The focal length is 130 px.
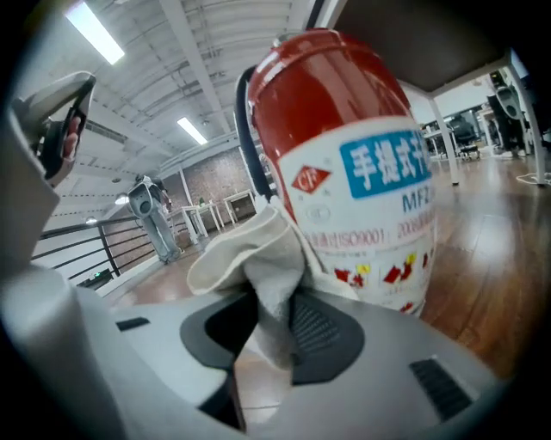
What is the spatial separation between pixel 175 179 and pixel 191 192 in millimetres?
825

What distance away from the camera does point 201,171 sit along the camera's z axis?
12.260 feet

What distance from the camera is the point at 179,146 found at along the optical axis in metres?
3.20

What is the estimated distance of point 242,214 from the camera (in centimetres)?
386.5

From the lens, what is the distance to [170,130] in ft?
7.84

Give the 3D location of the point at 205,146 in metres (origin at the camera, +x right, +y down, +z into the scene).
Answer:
(-2.066, -2.144, 3.332)

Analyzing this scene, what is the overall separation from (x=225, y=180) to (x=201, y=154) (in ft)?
4.13

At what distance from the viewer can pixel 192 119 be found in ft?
8.01

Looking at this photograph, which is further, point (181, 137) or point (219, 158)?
point (219, 158)

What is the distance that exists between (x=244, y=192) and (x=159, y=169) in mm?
3209

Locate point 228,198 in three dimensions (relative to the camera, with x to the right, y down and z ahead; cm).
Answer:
(-128.8, -53.7, 351.3)

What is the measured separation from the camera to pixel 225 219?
13.028ft

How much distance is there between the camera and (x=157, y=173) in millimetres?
3483

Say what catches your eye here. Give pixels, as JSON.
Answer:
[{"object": "cloth", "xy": [258, 258]}]

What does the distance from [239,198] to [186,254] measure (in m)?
2.37

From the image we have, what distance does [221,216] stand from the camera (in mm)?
3953
